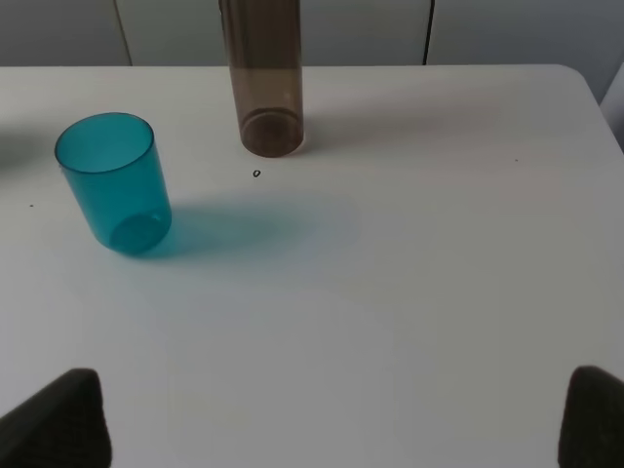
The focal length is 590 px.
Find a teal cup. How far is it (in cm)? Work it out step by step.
Location: (114, 181)
Edges: (90, 116), (154, 246)
Span in pixels = sqrt((154 - 90)**2 + (246 - 116)**2) = 145 px
Physical span ~ 11.1 cm
Depth = focal length * physical span / span in pixels = 590 * 11.1 / 145 = 45.2 cm
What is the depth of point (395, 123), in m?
0.605
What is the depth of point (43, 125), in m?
0.598
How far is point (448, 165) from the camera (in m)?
0.562
